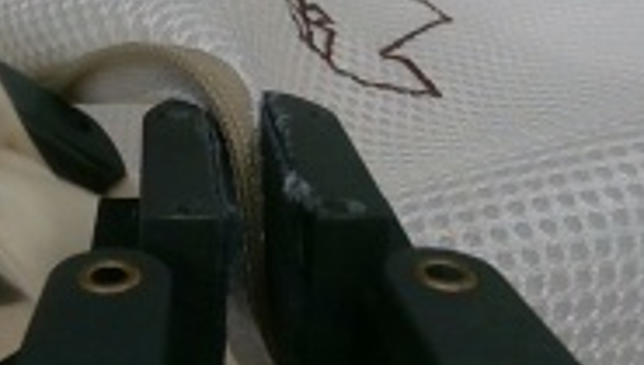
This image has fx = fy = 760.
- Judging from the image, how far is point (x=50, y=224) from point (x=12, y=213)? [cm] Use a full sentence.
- The vector from point (x=50, y=224) to point (x=12, y=213) has a length of 0.7 cm.
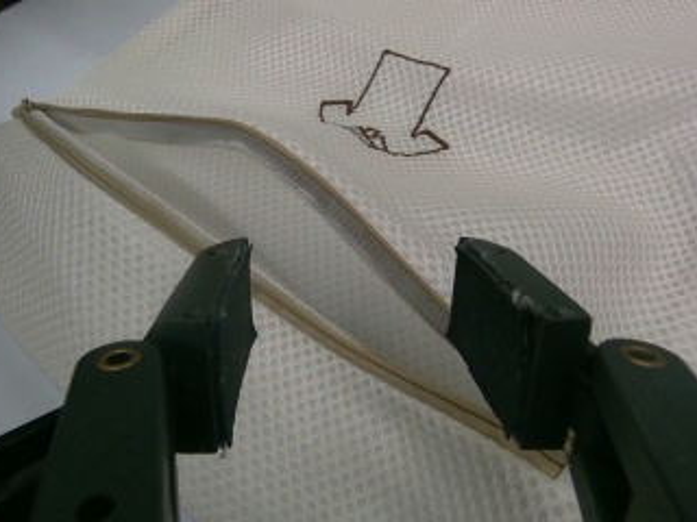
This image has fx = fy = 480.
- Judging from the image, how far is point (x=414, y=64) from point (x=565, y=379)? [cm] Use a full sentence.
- The vector from point (x=414, y=64) to point (x=565, y=379) has a length of 18.8 cm.
